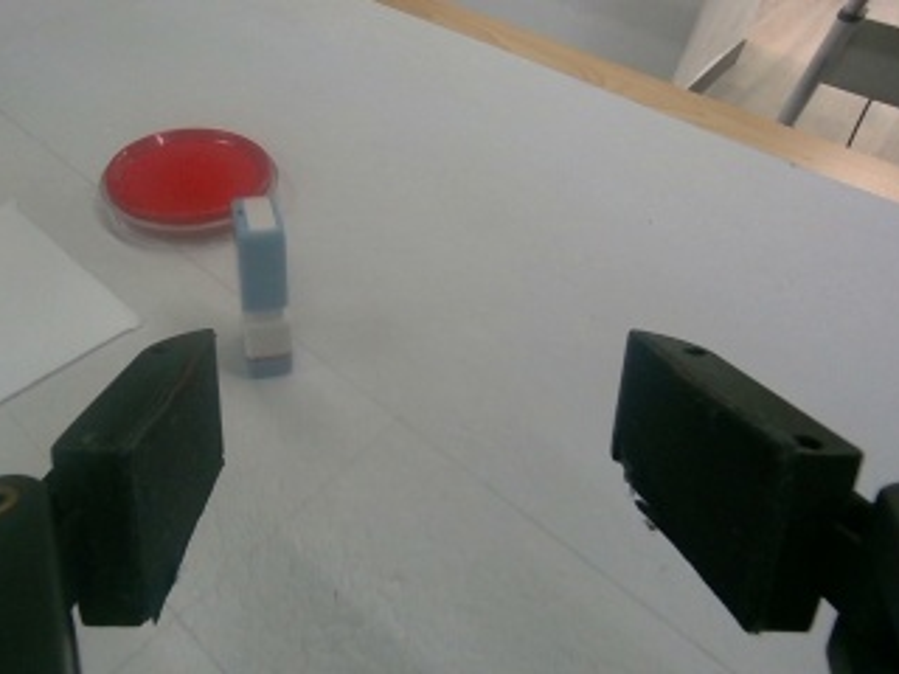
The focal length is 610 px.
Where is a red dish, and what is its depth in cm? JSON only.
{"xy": [181, 172], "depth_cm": 28.5}
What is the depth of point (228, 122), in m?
0.34
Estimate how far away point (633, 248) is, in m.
0.29
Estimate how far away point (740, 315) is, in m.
0.26
